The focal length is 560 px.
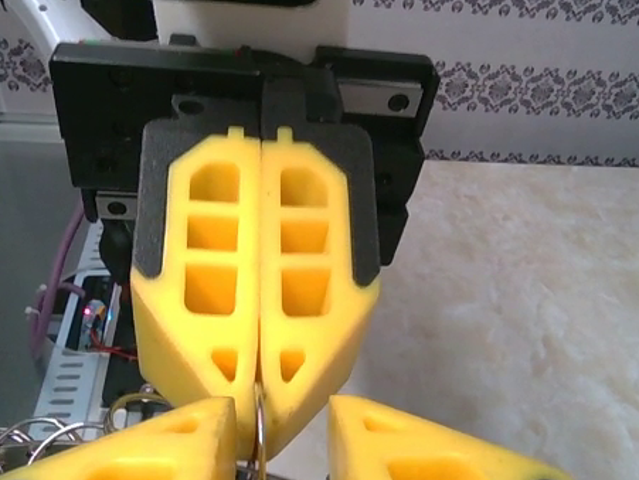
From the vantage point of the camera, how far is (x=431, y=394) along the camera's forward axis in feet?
1.546

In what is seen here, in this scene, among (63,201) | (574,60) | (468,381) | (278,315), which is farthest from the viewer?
(574,60)

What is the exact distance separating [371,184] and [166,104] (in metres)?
0.057

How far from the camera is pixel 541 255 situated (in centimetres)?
61.6

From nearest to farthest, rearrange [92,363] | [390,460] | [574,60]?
1. [390,460]
2. [92,363]
3. [574,60]

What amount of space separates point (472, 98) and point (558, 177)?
15.0 cm

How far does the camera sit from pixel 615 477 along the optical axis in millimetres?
440

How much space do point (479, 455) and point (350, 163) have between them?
7.0 cm

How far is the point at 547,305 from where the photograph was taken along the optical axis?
0.564 m

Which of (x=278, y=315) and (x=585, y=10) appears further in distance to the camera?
(x=585, y=10)

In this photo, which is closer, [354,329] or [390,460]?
[390,460]

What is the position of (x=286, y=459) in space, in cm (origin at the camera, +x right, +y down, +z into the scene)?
(-2.4, 16.0, 41.3)

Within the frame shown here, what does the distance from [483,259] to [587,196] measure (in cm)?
20.8

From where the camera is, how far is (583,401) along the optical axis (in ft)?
1.597

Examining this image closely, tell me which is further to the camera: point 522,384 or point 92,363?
point 522,384

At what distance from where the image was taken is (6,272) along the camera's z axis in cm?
49.8

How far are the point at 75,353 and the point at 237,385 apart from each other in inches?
15.78

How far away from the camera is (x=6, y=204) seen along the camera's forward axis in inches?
22.02

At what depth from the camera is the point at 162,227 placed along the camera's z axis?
11.0 cm

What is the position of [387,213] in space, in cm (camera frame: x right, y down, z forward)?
(2.1, -0.8, 17.3)

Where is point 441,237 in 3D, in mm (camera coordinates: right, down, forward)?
(132, -4, 618)

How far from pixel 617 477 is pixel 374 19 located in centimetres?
51.4

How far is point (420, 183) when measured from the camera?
68.2 cm
